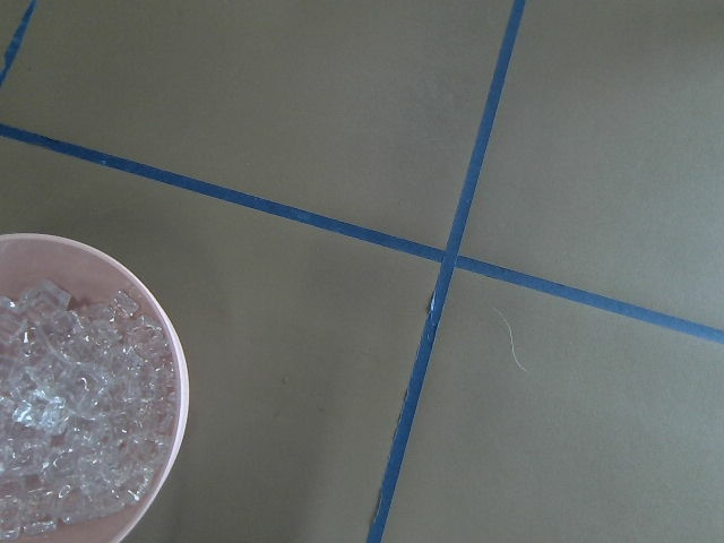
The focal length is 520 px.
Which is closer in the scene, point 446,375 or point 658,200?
point 446,375

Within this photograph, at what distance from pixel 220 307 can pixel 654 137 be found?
38.0 cm

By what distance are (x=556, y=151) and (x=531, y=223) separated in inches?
2.62

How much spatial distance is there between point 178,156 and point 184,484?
252 millimetres

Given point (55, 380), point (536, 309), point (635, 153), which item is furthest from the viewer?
point (635, 153)

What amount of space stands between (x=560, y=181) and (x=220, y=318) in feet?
0.96

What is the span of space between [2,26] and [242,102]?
8.65 inches

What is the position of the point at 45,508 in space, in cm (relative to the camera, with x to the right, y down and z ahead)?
(-20.5, 15.4, 33.6)

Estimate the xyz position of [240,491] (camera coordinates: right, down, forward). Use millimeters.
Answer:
(-88, 160, 376)

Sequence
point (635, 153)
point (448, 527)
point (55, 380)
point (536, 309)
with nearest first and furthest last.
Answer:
point (55, 380) < point (448, 527) < point (536, 309) < point (635, 153)

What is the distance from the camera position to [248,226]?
0.41 m

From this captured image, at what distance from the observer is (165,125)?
16.87 inches

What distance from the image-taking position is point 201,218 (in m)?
0.41

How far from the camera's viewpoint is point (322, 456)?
38.2cm

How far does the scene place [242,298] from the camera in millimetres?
403

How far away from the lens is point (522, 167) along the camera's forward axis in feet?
1.40

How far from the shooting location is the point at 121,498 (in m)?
0.33

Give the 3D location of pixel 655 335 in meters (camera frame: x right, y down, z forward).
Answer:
(0.225, 0.051, 0.403)

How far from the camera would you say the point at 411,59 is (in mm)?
444

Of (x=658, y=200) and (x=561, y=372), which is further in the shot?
(x=658, y=200)

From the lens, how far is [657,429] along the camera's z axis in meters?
0.39

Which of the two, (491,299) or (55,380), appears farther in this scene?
(491,299)

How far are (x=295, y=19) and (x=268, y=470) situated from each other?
1.204 feet
